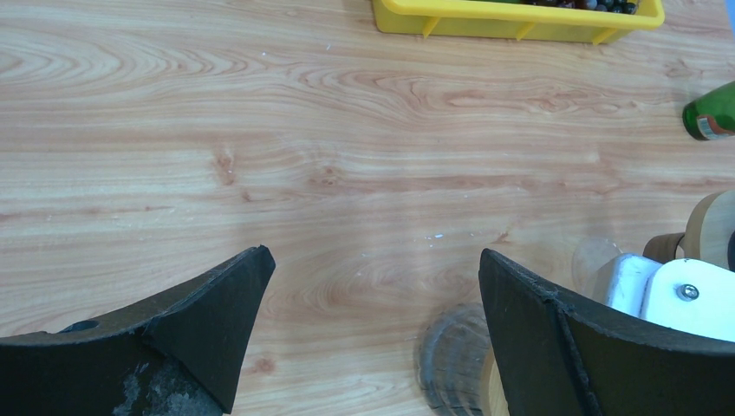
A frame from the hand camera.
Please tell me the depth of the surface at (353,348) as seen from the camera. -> The surface at (353,348) appears at a camera distance of 0.330 m.
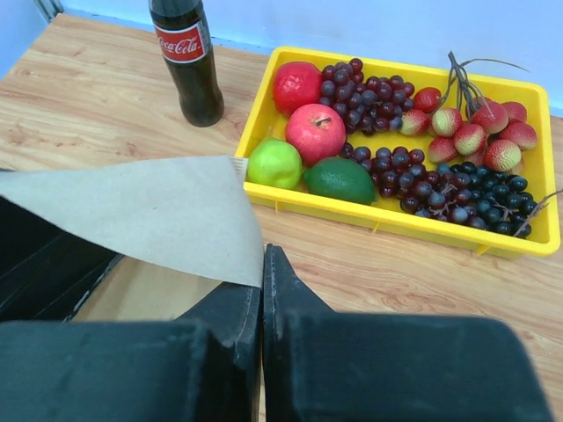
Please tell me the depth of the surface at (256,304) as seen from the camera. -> The surface at (256,304) appears at a camera distance of 0.088 m.
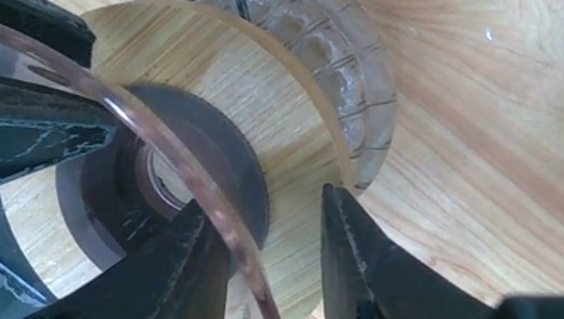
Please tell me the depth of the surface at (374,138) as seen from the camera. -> The surface at (374,138) appears at a camera distance of 0.247 m.
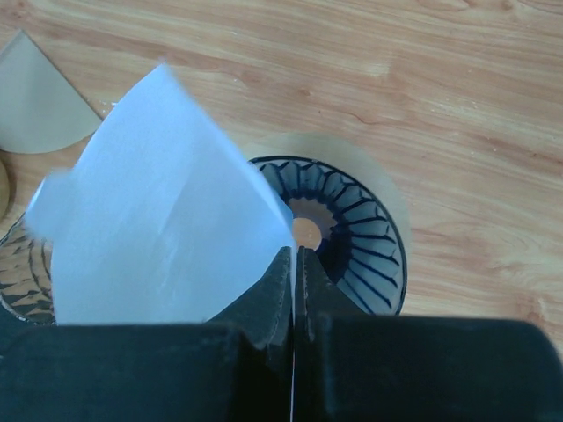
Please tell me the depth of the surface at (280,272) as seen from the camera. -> The surface at (280,272) appears at a camera distance of 0.109 m.
